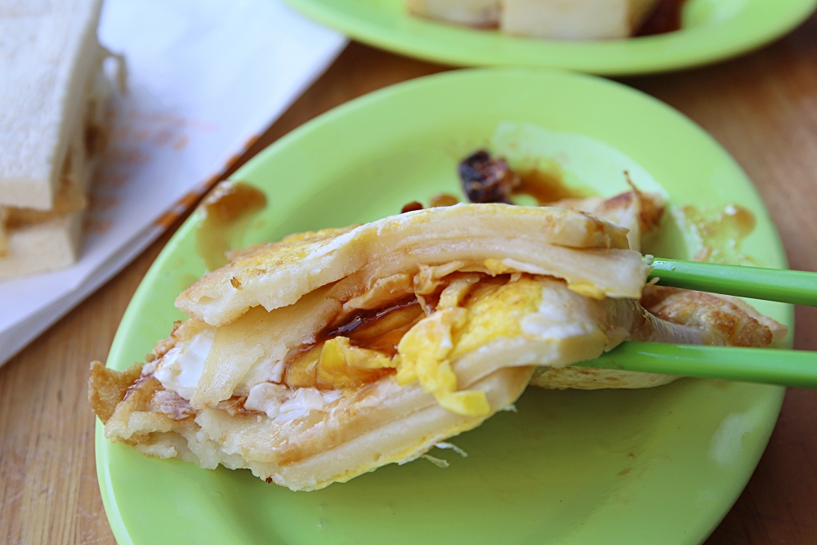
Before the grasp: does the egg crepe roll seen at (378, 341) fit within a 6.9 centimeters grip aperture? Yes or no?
yes
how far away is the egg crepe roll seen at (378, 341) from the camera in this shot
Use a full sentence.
Seen from the camera, the egg crepe roll seen at (378, 341) lies at a depth of 18 centimeters.
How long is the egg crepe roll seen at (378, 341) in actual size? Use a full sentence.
From one end to the other, the egg crepe roll seen at (378, 341) is roughly 11 centimeters.
